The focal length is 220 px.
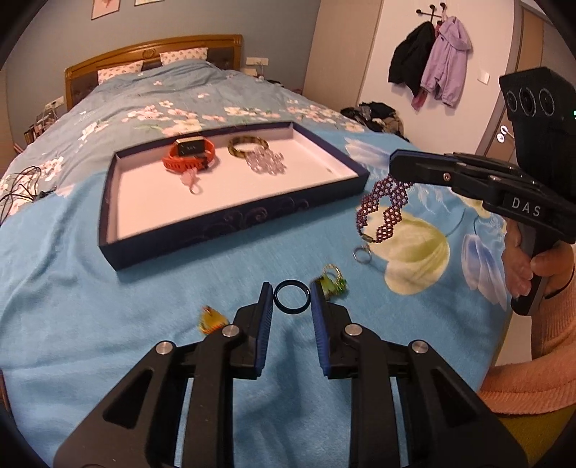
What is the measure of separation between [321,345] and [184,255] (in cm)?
13.9

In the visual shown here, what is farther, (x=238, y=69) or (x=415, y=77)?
(x=238, y=69)

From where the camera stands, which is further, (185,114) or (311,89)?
(311,89)

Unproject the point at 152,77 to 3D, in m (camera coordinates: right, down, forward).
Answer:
(-1.060, -1.186, 1.137)

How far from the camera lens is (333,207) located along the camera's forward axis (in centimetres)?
24.6

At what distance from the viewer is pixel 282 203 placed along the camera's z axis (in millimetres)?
206

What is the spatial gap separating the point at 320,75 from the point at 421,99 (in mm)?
1266

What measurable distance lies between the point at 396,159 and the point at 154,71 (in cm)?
200.6

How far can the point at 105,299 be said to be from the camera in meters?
0.12

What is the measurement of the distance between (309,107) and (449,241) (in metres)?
0.90

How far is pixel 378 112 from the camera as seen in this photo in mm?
1449

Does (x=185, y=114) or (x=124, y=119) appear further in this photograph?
(x=185, y=114)

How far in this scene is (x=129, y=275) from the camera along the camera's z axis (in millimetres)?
143

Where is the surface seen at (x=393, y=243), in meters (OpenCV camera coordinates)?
(0.110, 0.012, 0.220)

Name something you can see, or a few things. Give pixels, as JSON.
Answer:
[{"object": "pink ring", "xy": [192, 181]}, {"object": "orange watch", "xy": [189, 154]}, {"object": "tortoiseshell bangle", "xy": [248, 145]}, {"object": "purple beaded bracelet", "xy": [385, 208]}, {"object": "clear bead bracelet", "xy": [268, 163]}, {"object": "black ring", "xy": [291, 296]}]

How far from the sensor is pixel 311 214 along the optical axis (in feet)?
0.76

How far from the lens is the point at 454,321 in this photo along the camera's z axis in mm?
158

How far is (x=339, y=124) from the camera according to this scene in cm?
77.8
